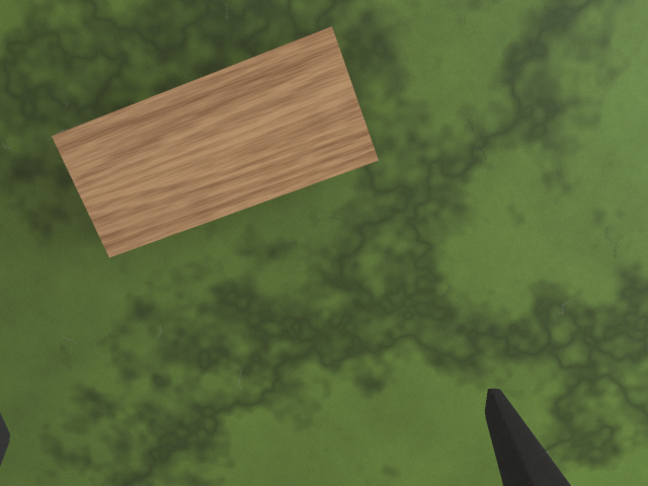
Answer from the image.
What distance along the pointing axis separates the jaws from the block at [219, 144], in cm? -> 12.4
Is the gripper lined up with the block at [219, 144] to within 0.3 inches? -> nope
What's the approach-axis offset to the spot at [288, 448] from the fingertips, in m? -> 0.110
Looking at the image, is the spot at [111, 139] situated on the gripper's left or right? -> left
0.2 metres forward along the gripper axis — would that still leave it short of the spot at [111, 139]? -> nope
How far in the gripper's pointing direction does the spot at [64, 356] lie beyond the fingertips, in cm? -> 13.0
